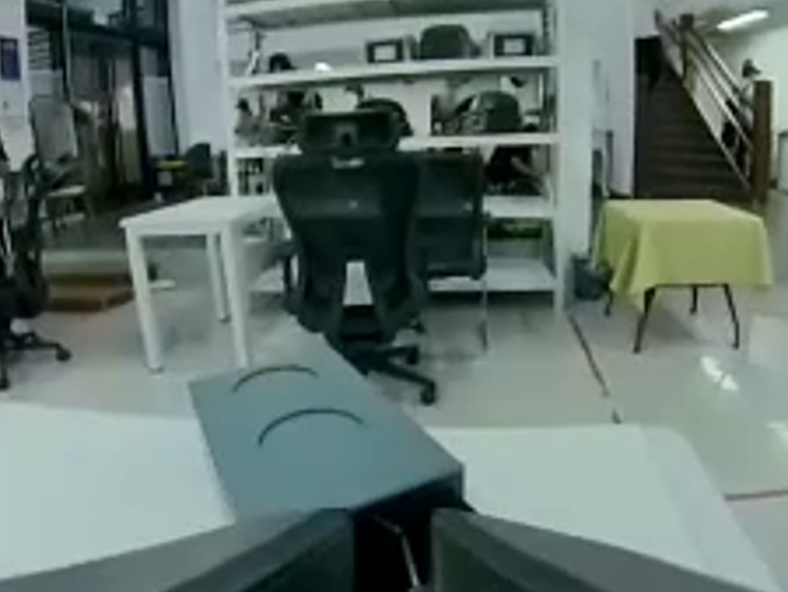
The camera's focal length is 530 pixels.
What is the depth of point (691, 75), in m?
5.029
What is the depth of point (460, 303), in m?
3.186
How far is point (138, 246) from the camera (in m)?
2.305
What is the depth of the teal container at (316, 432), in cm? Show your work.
True size ≈ 14.6 cm
Edges: (218, 478), (409, 419)
Size in pixels = √((409 - 218)² + (478 - 419)²) = 200 px
Distance from the camera = focal length × true size / size in pixels = 530 × 14.6 / 200 = 38.7 cm
